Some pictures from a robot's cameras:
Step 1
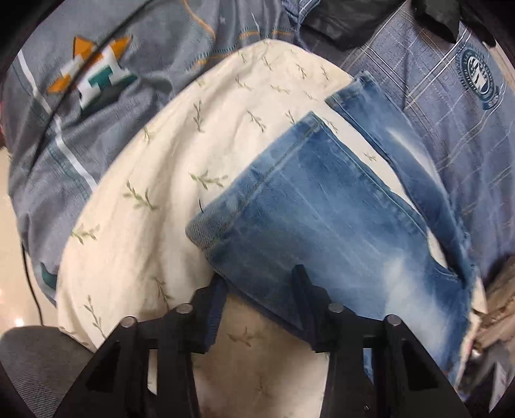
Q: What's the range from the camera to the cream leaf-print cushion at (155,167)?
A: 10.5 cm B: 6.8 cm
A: A
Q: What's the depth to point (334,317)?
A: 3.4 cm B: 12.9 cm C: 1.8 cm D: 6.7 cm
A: D
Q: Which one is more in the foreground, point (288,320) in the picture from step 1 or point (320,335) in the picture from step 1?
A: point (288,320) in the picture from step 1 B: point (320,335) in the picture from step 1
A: B
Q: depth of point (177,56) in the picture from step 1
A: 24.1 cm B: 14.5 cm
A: B
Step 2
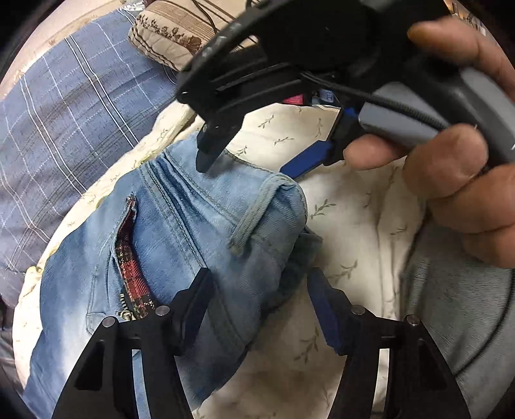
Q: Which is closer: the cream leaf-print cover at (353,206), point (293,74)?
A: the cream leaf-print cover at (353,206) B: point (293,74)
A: B
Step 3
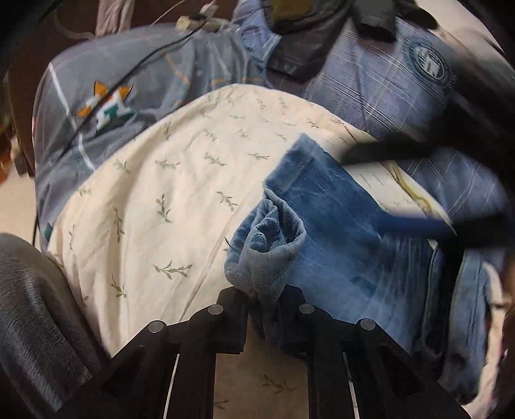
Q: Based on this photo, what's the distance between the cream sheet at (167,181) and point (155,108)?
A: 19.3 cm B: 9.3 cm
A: A
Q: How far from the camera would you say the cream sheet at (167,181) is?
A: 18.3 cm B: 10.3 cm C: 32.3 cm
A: A
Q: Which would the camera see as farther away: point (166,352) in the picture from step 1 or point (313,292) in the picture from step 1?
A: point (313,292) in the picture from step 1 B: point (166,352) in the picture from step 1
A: A
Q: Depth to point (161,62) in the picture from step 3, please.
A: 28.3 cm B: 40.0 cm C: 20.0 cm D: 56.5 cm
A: A
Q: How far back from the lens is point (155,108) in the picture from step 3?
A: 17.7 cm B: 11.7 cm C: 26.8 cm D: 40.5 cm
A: C
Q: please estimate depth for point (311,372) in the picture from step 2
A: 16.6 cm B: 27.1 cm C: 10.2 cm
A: C
